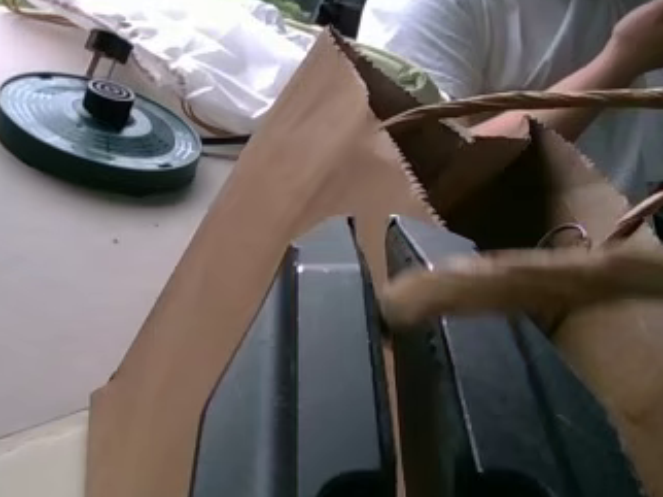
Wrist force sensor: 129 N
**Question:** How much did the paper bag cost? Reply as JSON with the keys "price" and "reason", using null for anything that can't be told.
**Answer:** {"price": null, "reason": "The photo does not show what the bag cost."}

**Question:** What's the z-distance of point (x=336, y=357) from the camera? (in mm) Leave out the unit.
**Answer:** 70

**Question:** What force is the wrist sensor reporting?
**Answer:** The wrist sensor is reporting a force of 129 N.

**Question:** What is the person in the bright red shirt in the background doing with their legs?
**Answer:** The person's shirt is white, not red, and their legs can't be seen.

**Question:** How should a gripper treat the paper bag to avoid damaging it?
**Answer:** Grip gently and avoid tearing the paper.

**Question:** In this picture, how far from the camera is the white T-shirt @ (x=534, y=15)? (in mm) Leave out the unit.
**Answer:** 924

